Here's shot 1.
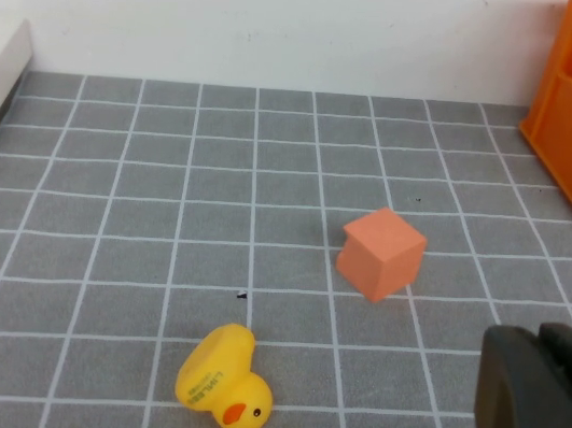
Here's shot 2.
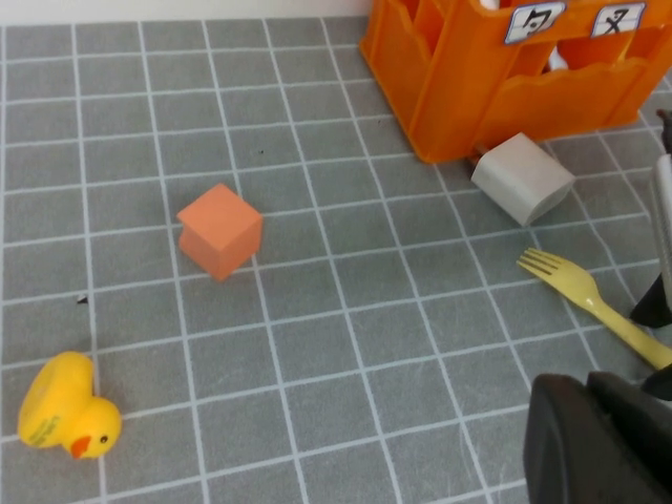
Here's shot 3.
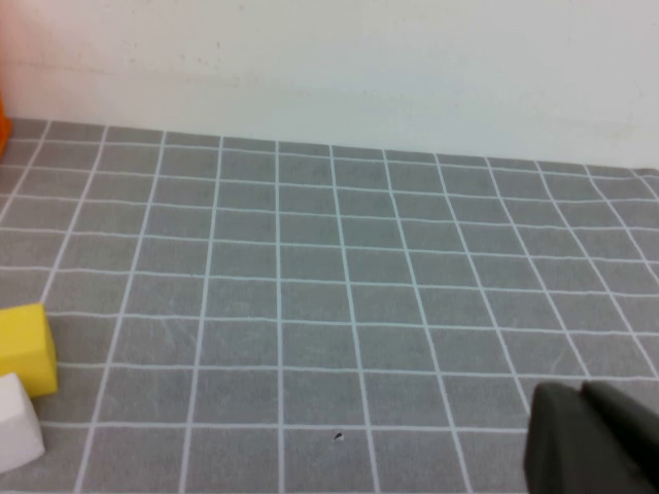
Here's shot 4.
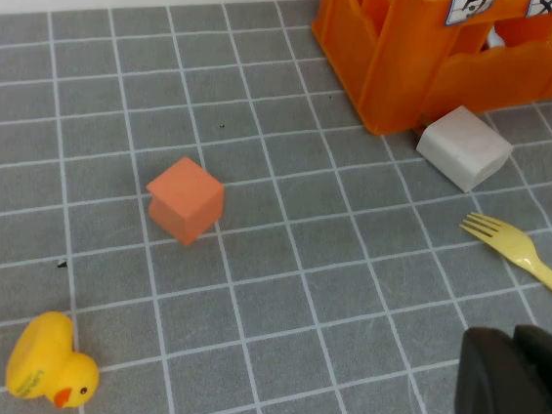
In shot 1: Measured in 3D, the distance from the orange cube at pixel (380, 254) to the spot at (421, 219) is 10 centimeters.
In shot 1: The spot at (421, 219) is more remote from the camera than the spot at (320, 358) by 10 centimeters.
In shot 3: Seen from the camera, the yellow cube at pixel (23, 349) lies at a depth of 32 centimeters.
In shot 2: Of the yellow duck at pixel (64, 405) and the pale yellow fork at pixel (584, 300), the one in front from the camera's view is the yellow duck.
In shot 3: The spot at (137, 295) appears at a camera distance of 41 centimeters.
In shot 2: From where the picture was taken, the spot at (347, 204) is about 45 centimeters away.
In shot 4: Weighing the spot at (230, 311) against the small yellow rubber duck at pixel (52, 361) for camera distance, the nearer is the small yellow rubber duck at pixel (52, 361).
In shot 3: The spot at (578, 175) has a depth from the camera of 61 centimeters.
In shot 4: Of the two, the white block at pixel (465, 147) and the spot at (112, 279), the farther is the white block at pixel (465, 147).
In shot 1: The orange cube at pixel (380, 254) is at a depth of 38 centimeters.
